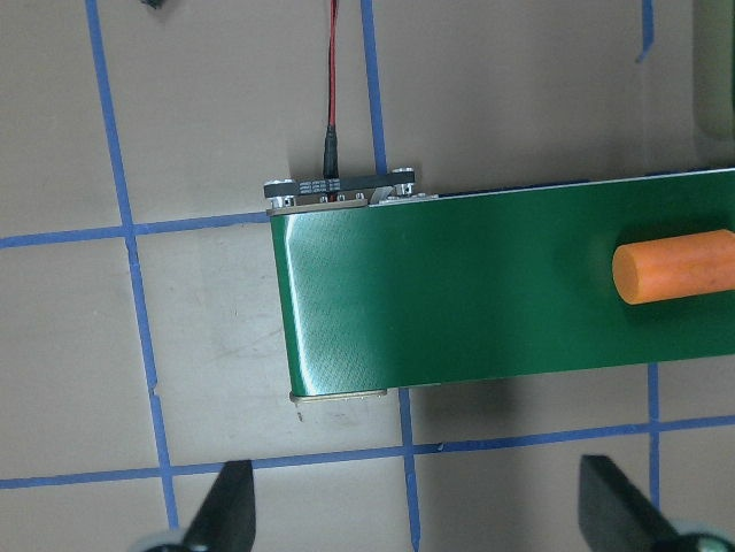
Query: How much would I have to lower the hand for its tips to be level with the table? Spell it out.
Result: thirty-four centimetres
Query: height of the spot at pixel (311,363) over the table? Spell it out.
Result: seven centimetres
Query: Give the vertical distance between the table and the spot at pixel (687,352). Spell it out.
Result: seven centimetres
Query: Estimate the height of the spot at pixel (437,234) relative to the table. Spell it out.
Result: seven centimetres
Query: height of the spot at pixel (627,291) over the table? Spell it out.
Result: nine centimetres
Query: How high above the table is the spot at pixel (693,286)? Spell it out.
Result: eleven centimetres
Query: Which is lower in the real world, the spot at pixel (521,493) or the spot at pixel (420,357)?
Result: the spot at pixel (521,493)
